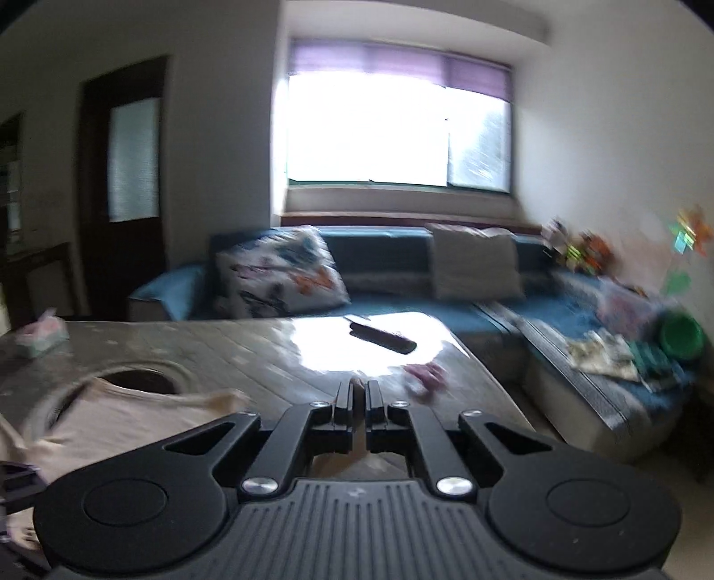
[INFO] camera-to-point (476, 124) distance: 2.54 metres
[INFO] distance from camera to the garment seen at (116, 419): 0.36 metres
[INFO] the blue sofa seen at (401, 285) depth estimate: 2.04 metres
